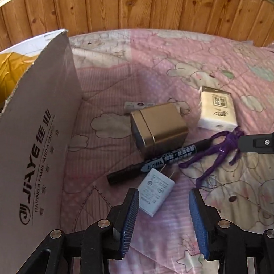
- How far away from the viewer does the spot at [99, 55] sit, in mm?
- 332 mm
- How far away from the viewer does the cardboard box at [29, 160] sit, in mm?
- 114 mm
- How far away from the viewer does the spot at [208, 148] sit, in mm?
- 197 mm
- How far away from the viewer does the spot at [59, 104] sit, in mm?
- 173 mm
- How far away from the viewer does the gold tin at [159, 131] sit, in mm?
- 167 mm
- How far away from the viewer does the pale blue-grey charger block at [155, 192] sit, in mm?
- 158 mm
